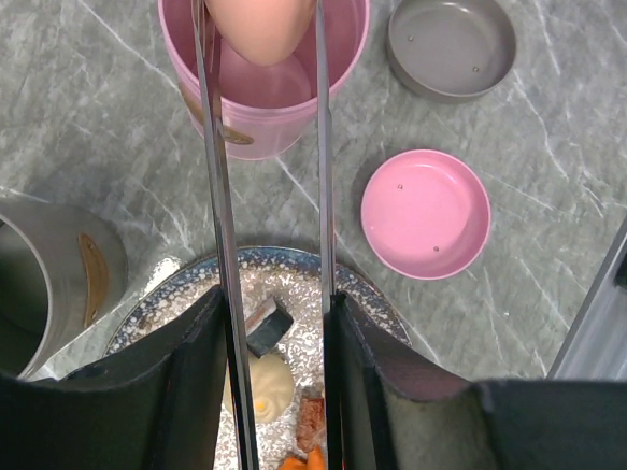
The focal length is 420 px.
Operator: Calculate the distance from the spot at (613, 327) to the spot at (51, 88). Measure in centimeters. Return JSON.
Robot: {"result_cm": 57.0}
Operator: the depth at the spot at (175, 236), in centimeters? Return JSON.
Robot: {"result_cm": 34.8}
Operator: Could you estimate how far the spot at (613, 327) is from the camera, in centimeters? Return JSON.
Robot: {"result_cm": 43.8}
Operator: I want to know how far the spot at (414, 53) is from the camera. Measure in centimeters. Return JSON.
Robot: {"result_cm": 38.0}
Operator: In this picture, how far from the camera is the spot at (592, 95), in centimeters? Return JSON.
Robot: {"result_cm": 42.8}
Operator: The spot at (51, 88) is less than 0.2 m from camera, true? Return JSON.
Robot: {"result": false}
